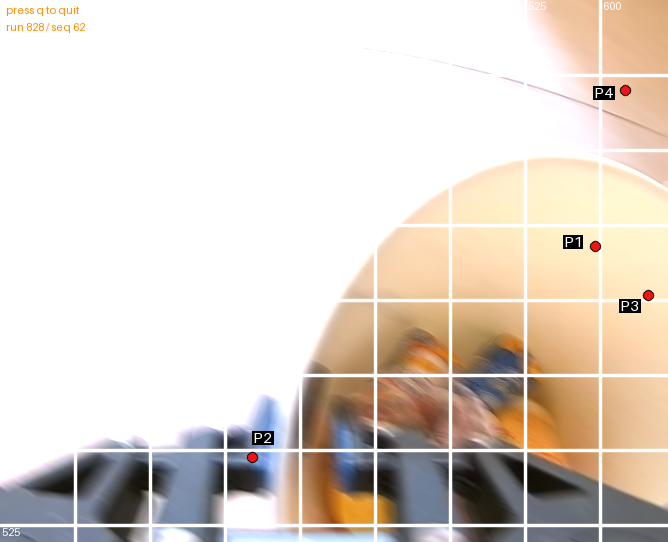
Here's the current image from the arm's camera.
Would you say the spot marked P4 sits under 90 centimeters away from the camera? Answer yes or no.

yes

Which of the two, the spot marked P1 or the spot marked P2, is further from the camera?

the spot marked P1

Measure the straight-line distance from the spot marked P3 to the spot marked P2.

20.6 centimeters

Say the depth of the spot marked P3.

19.7 centimeters

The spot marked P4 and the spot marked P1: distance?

47.5 centimeters

